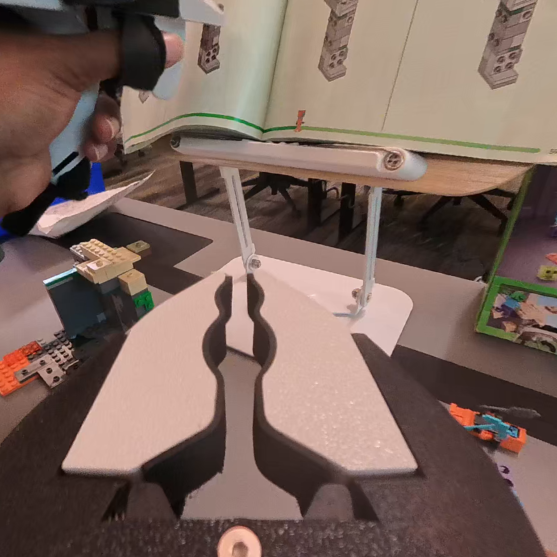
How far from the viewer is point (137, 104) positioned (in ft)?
1.075

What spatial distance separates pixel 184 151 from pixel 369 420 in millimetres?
307

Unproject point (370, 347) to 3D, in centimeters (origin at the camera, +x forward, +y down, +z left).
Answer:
(9.3, 1.8, -2.2)

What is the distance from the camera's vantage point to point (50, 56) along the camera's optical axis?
16.2 cm

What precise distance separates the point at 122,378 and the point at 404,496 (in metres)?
0.060

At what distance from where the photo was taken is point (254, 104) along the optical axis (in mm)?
274

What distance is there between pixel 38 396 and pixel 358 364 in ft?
1.031

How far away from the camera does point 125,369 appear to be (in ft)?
0.260

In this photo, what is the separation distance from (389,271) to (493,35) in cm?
27.2

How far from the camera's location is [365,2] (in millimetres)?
235

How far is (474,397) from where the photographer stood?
0.291 m

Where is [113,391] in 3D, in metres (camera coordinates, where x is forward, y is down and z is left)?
(0.073, 0.025, 0.036)

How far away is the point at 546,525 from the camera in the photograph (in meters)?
0.214

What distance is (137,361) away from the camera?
0.082 metres

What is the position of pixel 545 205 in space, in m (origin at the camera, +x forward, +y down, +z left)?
(0.294, -0.051, -0.194)

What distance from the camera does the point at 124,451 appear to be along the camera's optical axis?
0.062 metres
